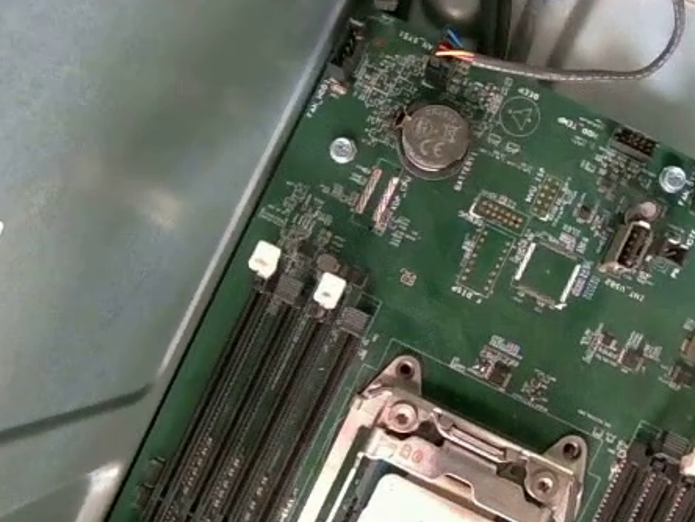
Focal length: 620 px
Q: How far off is the green motherboard at (556, 276) from whoever took this picture, in centimetres? Round it. Answer in a sentence.
A: The distance from the camera to the green motherboard at (556, 276) comes out to 18 centimeters.
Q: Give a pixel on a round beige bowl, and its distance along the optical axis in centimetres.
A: I can't see the round beige bowl here.
